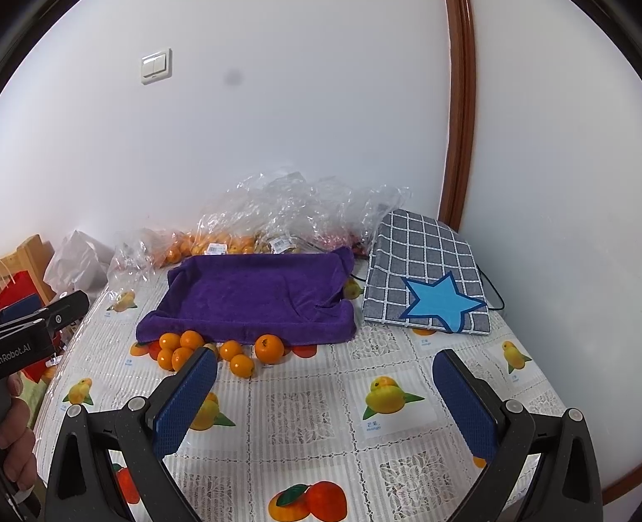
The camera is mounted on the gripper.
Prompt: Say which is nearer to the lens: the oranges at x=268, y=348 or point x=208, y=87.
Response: oranges at x=268, y=348

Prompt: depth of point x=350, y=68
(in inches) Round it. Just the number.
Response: 20

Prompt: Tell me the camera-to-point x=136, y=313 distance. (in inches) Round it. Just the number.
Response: 16

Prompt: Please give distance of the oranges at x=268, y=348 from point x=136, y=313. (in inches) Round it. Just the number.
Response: 12

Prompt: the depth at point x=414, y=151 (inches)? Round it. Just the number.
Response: 25

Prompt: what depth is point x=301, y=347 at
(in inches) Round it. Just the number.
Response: 15

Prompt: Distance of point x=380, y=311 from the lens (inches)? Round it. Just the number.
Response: 16

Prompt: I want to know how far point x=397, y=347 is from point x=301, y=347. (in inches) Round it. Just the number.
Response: 6

